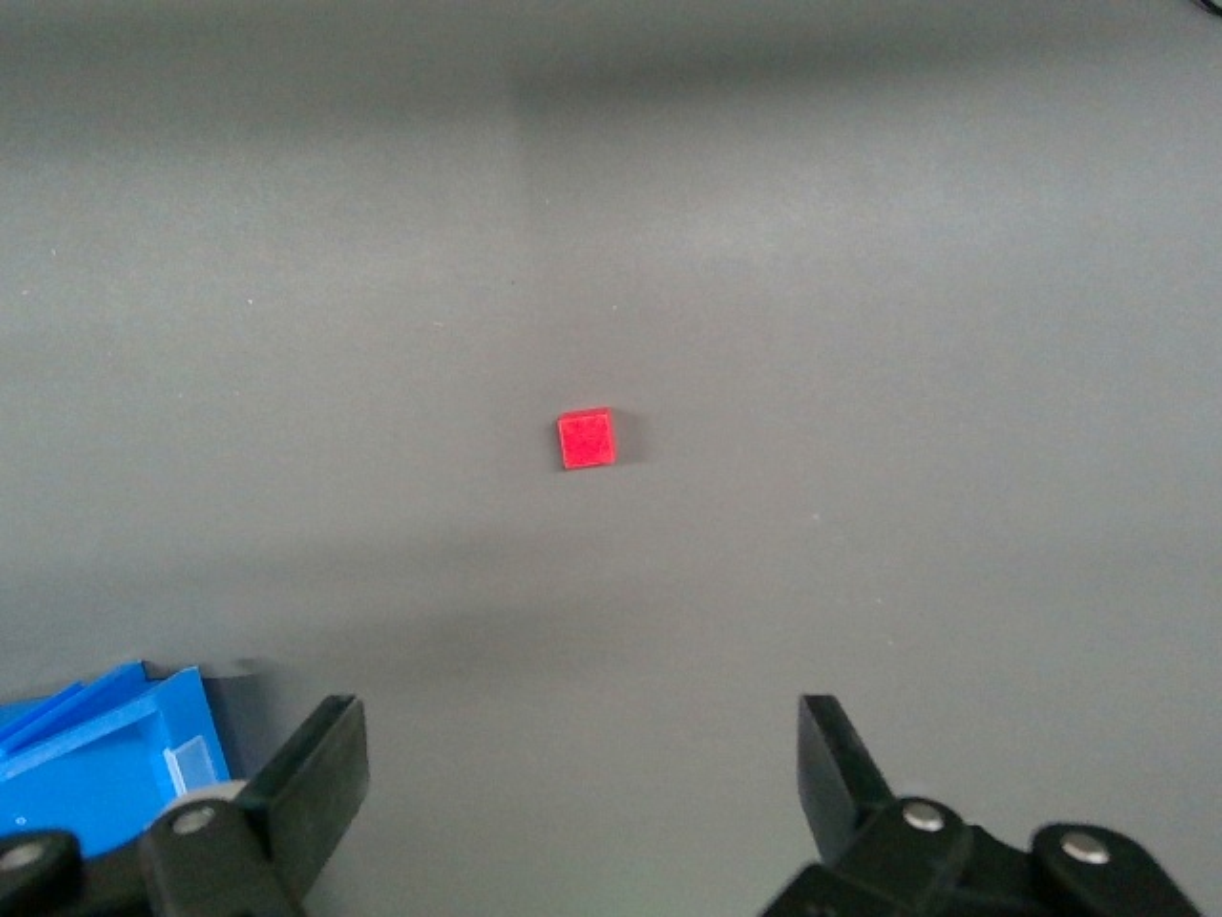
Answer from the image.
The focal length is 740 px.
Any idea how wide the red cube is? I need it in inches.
1.6
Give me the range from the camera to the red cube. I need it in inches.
21.8
